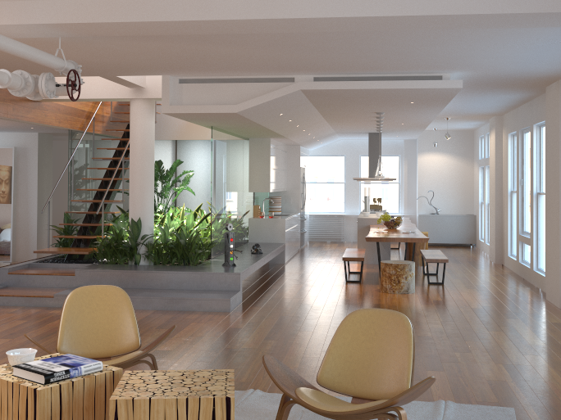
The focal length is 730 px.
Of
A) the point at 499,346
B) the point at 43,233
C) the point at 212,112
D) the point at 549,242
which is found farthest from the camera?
the point at 43,233

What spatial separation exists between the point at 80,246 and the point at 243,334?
427 cm

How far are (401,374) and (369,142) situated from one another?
38.1 feet

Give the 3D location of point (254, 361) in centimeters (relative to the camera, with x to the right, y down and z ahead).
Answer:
(-21, 124, 605)

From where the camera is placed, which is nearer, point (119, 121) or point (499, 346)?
point (499, 346)

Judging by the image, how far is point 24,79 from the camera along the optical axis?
5.77m

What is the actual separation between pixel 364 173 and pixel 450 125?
10.3ft

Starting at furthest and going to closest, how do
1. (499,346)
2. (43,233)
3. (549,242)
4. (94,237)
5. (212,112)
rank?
(43,233) > (94,237) > (549,242) > (212,112) > (499,346)

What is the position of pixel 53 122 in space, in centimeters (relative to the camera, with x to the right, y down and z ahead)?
(-328, -127, 1049)

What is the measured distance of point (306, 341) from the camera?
22.3 feet

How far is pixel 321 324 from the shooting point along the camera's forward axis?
24.9ft

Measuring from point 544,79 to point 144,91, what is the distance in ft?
16.5

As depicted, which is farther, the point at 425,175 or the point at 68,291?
the point at 425,175

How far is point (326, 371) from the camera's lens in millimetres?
4160

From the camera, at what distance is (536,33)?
19.2 feet

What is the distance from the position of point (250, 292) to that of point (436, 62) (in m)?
4.06

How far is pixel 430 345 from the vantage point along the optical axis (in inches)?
263

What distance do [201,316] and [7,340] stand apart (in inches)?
80.8

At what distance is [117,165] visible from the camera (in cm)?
1069

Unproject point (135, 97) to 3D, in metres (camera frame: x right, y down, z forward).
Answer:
(-1.92, -1.49, 9.58)

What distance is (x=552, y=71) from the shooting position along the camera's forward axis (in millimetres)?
7888

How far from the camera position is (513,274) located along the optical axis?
1175 centimetres

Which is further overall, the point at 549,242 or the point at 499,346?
the point at 549,242
